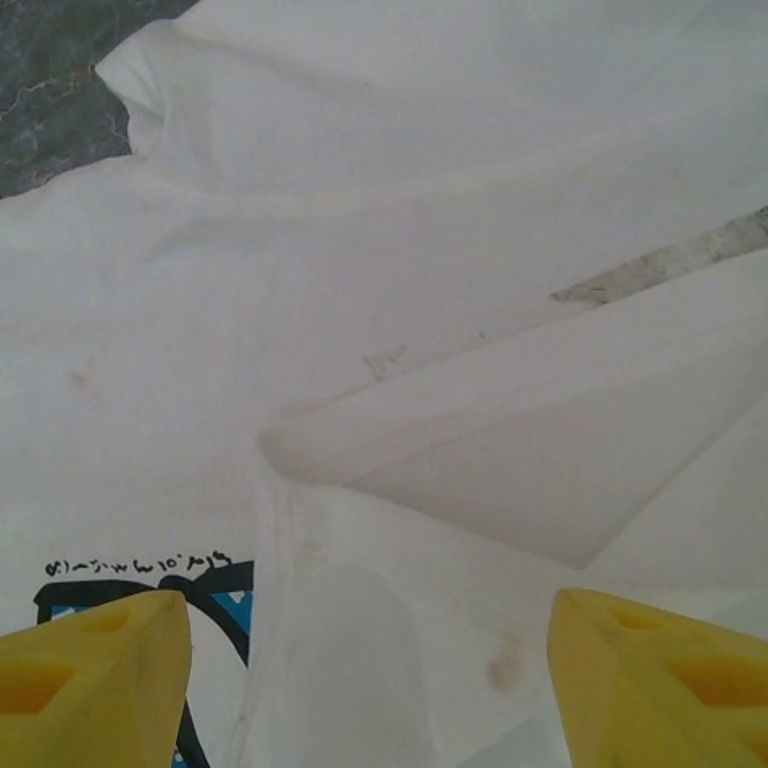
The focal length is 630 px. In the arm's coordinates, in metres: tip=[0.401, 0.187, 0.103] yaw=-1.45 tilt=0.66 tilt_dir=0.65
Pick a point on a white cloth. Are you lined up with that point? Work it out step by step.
White cloth: pixel (357, 197)
Where the gripper would land if it went straight down: (480, 541)
Offset right in the picture ≈ -0.035 m
Offset up in the picture ≈ 0.100 m
Picture right, in the arm's axes = (cos(yaw), sin(yaw)) = (cos(-1.45), sin(-1.45)) = (0.121, -0.993)
Picture up, in the arm's axes = (-sin(yaw), cos(yaw)) = (0.993, 0.121)
Move = offset right × picture right + offset up × picture up = -0.035 × (0.121, -0.993) + 0.100 × (0.993, 0.121) = (0.095, 0.047) m
Goal = tip + move = (0.401, 0.187) + (0.095, 0.047) = (0.496, 0.234) m
Length of the move = √(0.095² + 0.047²) = 0.106 m
Lined up (within 0.02 m)? 0.106 ≥ 0.02, so no
